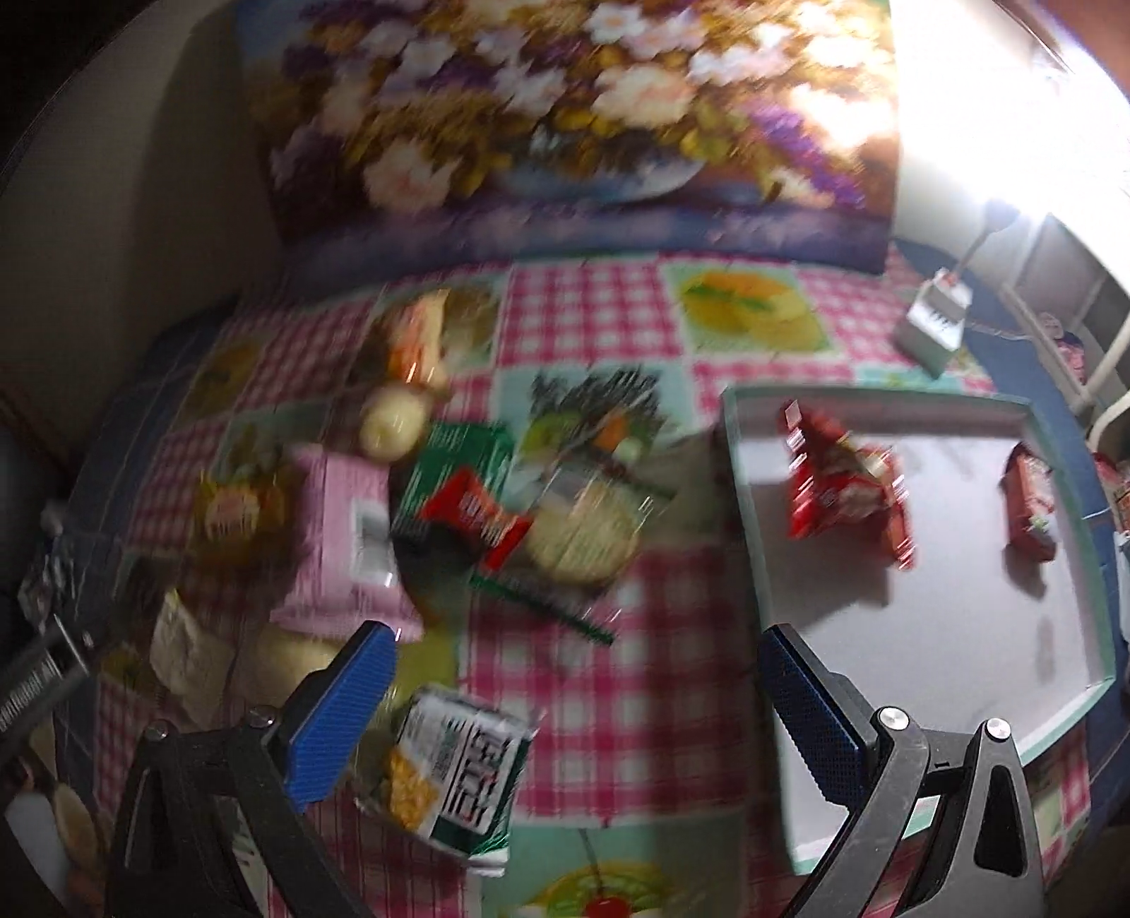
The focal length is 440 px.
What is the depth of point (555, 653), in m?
0.181
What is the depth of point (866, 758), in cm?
5.3
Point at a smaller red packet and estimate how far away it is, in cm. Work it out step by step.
Location: (460, 505)
Endpoints: (439, 487), (513, 549)
Apparent size = sqrt((513 - 439)**2 + (549 - 487)**2) = 97 px
Actual size ~ 4.1 cm
Depth = focal length * actual size / apparent size = 440 * 4.1 / 97 = 18.6 cm
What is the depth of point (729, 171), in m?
0.261
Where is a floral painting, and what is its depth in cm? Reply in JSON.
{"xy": [614, 154], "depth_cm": 26.0}
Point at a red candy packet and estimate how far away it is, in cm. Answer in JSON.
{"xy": [837, 479], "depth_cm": 16.4}
